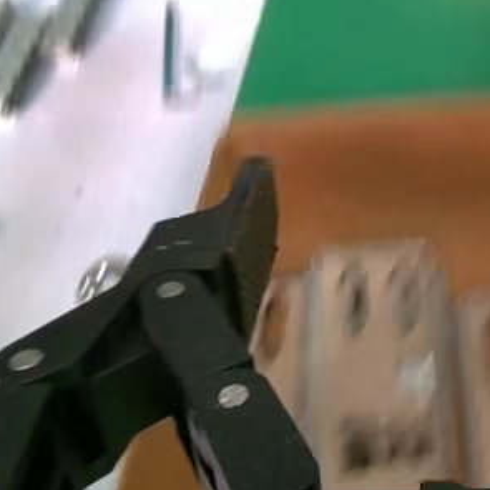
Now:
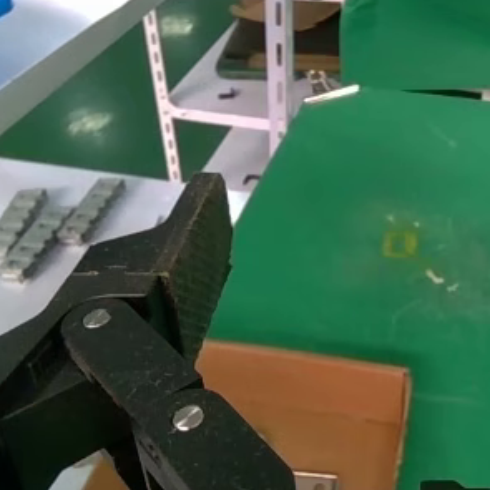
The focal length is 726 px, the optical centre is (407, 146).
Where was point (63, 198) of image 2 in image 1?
[34, 4]
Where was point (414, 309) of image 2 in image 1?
out of view
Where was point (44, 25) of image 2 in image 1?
out of view
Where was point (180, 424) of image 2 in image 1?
on the gripper
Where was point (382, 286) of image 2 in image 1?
out of view
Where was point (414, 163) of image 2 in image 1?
out of view
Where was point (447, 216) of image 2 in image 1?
out of view
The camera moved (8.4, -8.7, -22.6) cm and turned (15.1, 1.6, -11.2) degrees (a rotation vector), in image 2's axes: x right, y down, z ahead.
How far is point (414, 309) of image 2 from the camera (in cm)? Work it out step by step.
Match in image 1: out of view, so can't triangulate
Depth by eye ≈ 62.3 cm
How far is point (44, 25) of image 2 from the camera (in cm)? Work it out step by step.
Match in image 1: out of view, so can't triangulate
Depth by eye ≈ 42.9 cm
